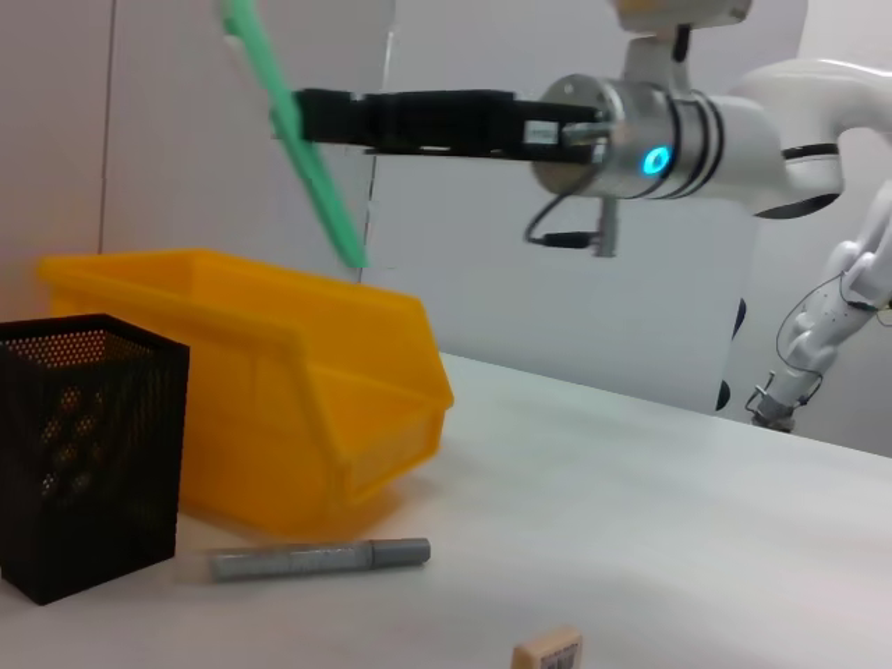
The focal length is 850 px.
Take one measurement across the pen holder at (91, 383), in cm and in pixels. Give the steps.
Real span ≈ 13.2 cm
Opposite edges: (94, 317), (94, 584)
Apparent span = 584 − 317 = 267 px
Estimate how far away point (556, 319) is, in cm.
90.4
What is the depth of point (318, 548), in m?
0.432
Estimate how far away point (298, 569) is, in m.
0.425
